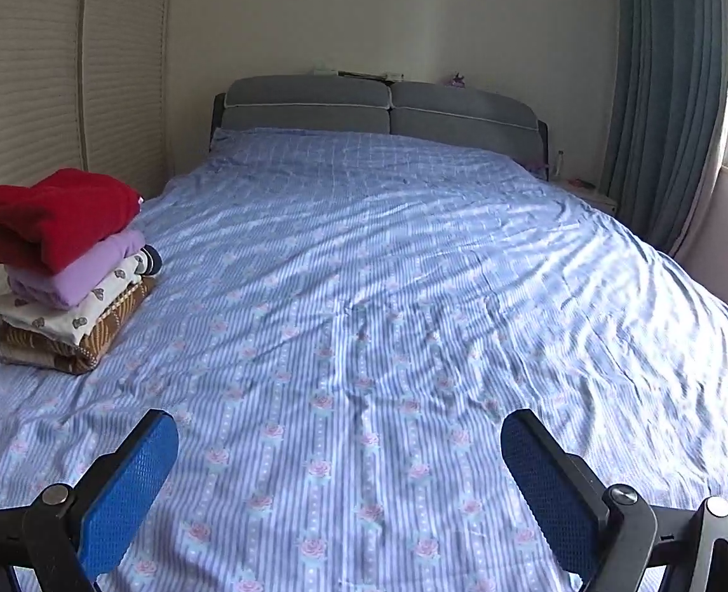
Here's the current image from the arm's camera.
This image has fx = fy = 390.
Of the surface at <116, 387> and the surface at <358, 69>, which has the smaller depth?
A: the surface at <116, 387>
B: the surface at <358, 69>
A
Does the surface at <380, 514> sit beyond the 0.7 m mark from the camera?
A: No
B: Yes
A
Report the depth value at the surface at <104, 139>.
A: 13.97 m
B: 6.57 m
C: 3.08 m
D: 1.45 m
D
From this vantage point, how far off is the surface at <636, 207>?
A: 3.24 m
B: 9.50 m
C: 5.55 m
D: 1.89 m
D
